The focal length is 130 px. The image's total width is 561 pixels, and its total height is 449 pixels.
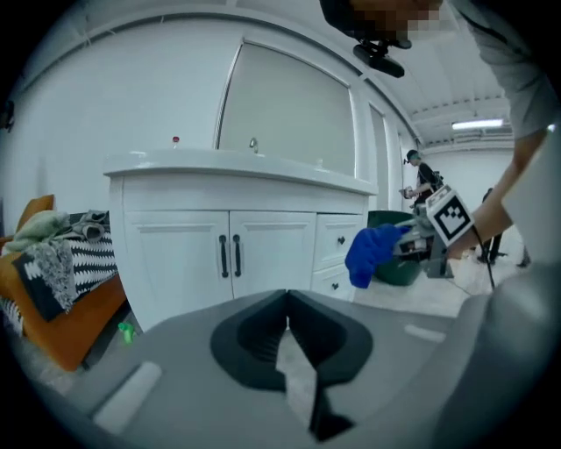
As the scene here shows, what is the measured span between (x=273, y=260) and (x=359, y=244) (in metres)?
0.266

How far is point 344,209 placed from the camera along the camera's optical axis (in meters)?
0.520

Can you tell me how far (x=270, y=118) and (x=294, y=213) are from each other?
1031 mm

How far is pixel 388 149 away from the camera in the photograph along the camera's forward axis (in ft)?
6.321

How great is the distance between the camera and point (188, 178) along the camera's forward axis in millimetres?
275

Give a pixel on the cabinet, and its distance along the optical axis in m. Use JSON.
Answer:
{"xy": [228, 254], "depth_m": 0.345}

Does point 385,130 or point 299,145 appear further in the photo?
point 385,130

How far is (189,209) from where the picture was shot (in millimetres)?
288

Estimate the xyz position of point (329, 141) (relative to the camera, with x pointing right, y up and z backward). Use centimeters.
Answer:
(48.7, 88.8, -125.0)

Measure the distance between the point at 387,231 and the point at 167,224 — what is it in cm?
48.4

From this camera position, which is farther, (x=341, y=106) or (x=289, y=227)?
(x=341, y=106)

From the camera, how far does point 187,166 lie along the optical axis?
9.52 inches

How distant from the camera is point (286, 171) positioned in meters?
0.346

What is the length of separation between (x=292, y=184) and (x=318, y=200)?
11.7cm

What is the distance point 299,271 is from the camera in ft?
1.503

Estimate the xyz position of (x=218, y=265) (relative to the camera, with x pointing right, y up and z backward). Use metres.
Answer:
(-0.181, -0.115, -0.337)

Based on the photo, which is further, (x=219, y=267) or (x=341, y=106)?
(x=341, y=106)

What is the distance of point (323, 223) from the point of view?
472 mm
